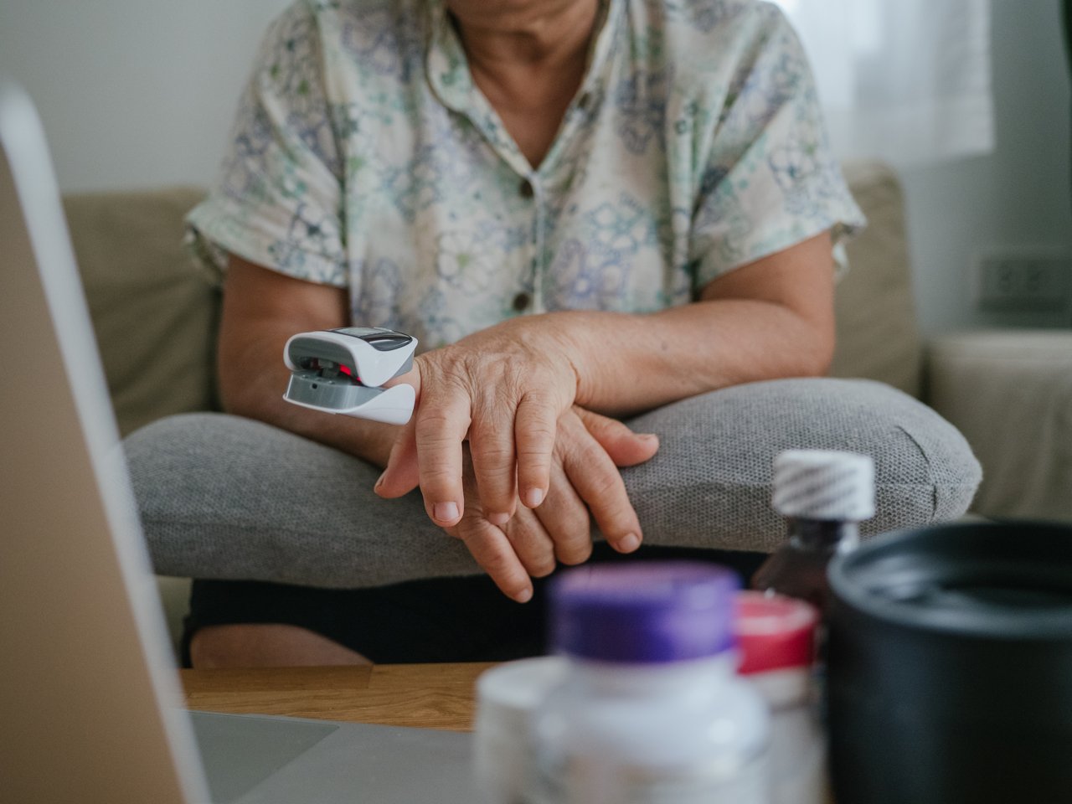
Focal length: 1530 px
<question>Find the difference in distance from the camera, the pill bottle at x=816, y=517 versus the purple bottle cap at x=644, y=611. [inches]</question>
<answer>4.3 in</answer>
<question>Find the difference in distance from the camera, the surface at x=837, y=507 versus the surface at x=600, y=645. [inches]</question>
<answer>3.9 in</answer>
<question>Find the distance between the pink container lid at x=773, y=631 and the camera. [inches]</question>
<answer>18.2 in</answer>
